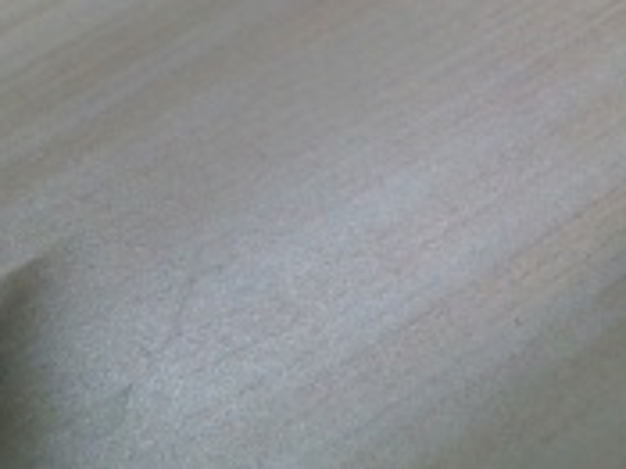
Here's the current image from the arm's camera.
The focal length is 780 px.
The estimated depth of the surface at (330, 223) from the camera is 10.9 centimetres.
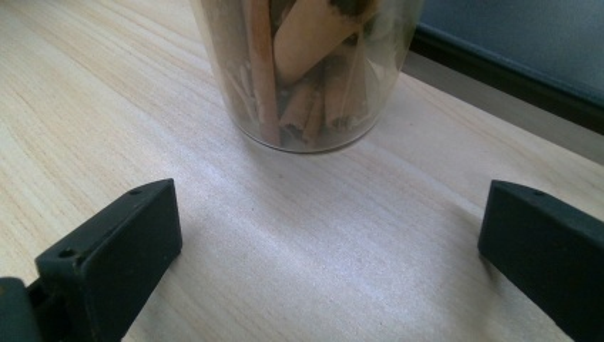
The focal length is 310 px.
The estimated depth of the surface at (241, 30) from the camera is 7.5 centimetres.
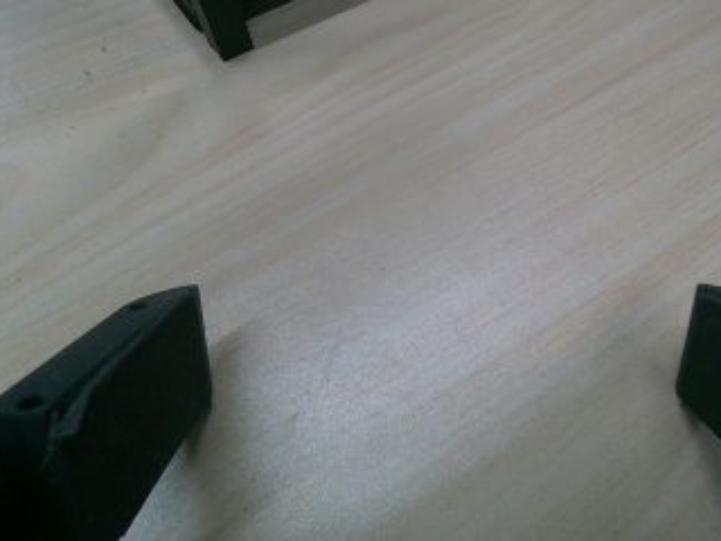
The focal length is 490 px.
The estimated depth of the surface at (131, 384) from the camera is 6.8 centimetres.
